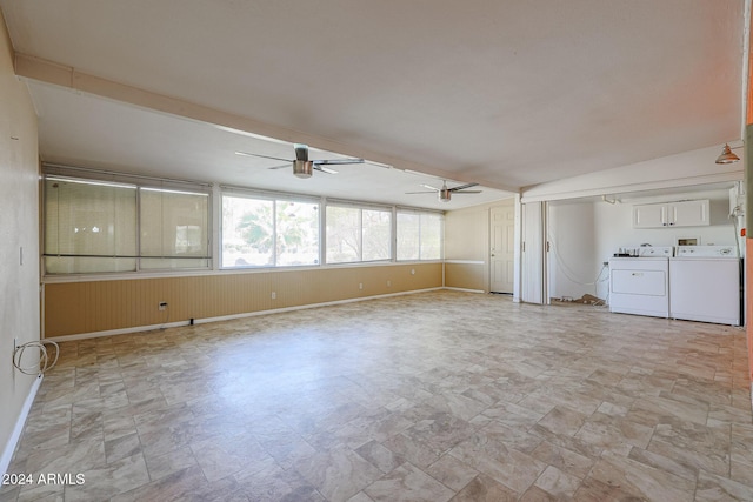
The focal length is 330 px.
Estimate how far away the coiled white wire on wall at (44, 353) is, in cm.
256.4
